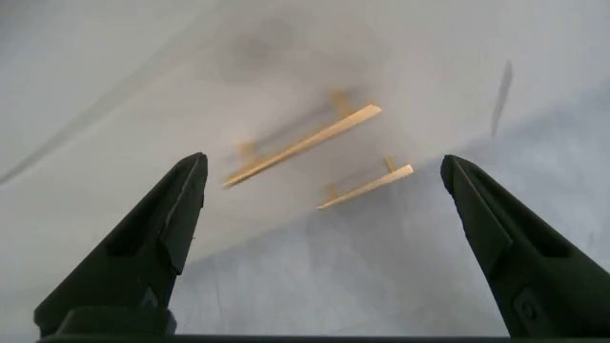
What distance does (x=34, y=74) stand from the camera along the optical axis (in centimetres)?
20.9

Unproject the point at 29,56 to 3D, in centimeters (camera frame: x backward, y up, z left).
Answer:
(-19.7, 7.4, 17.6)

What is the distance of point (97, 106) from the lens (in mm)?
251

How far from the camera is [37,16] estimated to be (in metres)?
0.178

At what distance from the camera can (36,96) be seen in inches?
8.85

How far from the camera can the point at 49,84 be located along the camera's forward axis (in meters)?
0.219

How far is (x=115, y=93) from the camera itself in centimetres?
24.5

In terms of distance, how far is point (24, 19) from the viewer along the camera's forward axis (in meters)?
0.177

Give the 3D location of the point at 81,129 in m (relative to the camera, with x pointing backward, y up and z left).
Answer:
(-0.268, 0.037, 0.193)

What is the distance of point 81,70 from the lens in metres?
0.218

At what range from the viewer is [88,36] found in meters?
0.197

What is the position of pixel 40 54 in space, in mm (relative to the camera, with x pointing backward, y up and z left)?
(-198, 76, 169)
